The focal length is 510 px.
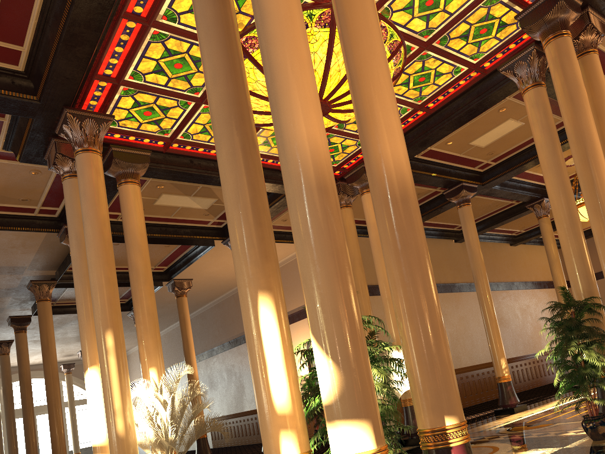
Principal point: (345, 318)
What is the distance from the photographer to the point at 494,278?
20213 mm

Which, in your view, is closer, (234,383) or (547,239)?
(547,239)

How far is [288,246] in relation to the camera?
16.9m

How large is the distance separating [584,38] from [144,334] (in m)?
7.82

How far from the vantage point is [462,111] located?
9493 mm

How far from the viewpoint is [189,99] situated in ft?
25.9

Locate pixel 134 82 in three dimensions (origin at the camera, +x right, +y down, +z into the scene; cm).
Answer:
(-302, -337, 733)

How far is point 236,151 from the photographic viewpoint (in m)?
4.05

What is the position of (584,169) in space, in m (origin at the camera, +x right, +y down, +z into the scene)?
(3.09, -1.93, 6.64)

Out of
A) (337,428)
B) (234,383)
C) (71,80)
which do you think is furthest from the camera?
(234,383)

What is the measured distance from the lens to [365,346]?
330 cm

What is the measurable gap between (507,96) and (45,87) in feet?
24.1

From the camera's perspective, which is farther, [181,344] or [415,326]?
[181,344]

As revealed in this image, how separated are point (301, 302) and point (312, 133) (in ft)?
46.8

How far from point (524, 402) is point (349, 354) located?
13.0 metres

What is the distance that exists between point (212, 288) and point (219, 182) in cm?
1039

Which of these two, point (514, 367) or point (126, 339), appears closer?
point (514, 367)

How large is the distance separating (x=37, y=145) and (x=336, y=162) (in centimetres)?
565

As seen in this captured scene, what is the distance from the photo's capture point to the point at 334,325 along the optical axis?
3208 millimetres

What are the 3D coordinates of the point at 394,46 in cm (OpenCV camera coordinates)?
(69, -392, 741)

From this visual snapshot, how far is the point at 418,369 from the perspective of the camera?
3.73 m

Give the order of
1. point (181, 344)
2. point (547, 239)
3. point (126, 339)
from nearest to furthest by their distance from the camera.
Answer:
1. point (547, 239)
2. point (181, 344)
3. point (126, 339)

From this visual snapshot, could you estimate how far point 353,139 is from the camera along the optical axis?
1029 cm
